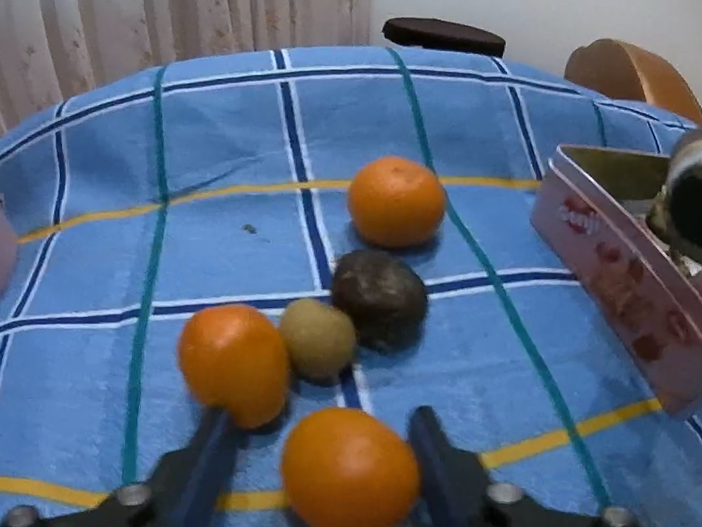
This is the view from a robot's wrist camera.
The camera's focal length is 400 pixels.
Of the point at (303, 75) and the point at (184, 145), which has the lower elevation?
point at (184, 145)
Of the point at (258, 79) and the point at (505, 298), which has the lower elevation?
point at (505, 298)
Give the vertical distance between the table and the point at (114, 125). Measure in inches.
1.5
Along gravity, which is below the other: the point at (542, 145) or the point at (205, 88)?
point at (542, 145)
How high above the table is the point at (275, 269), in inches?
0.0
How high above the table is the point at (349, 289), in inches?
0.9
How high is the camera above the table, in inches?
4.9
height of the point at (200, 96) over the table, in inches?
1.8
